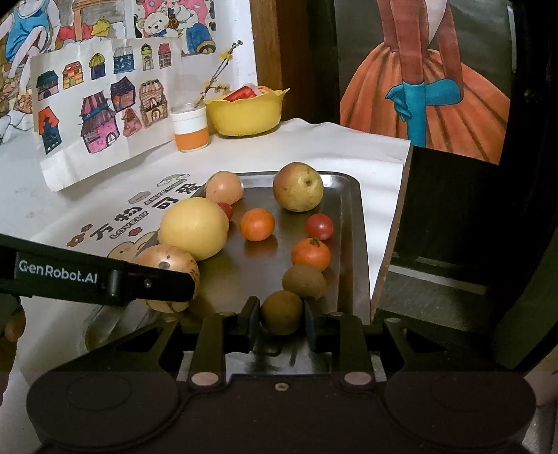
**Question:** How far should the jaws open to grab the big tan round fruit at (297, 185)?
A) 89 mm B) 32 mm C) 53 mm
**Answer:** C

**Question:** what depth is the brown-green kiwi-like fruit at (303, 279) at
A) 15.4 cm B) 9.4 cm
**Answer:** A

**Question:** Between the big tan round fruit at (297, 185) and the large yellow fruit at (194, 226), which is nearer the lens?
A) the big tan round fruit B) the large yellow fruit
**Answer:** B

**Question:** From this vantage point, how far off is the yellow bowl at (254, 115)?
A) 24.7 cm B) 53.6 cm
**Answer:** B

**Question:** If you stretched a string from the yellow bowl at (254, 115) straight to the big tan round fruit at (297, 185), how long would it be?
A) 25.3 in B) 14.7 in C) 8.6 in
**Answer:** B

